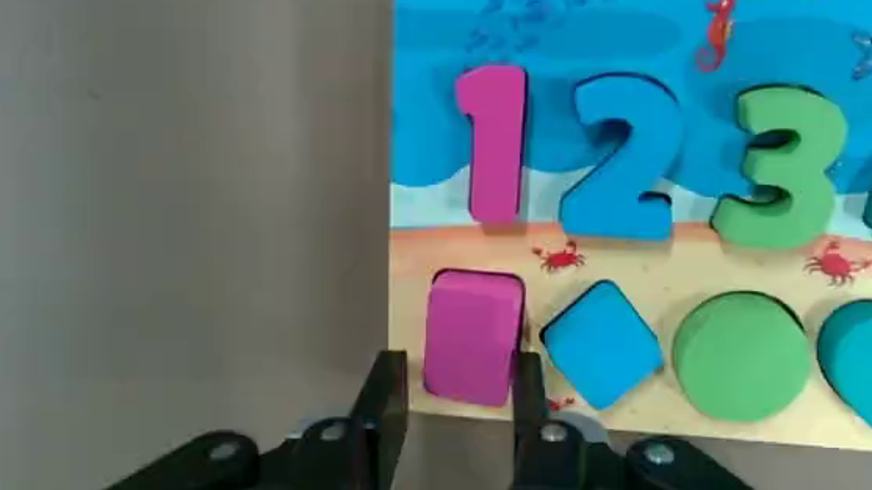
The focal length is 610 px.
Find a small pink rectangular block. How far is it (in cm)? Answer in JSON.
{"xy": [476, 307], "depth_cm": 14.7}
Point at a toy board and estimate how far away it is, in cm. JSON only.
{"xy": [692, 28], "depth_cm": 13.4}
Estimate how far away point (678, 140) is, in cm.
13.6
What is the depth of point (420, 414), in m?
0.17
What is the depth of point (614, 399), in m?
0.15
